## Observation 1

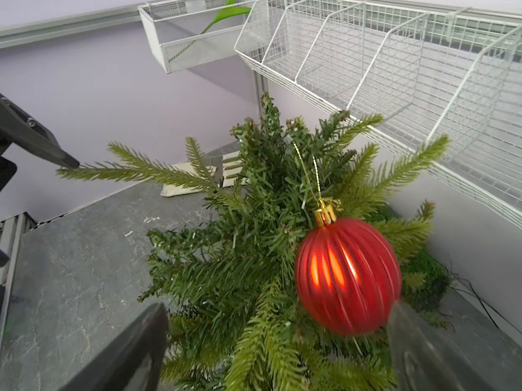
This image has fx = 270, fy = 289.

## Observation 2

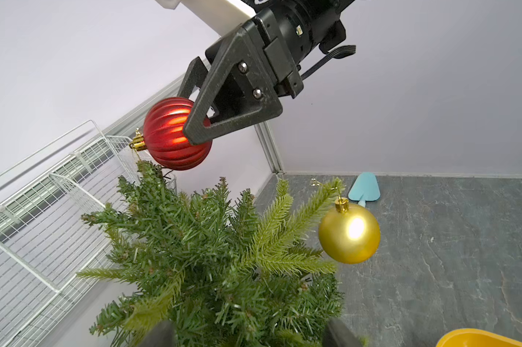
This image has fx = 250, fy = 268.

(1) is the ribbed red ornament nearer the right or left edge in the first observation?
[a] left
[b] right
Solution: [b]
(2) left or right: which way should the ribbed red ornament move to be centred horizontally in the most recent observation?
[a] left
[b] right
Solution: [b]
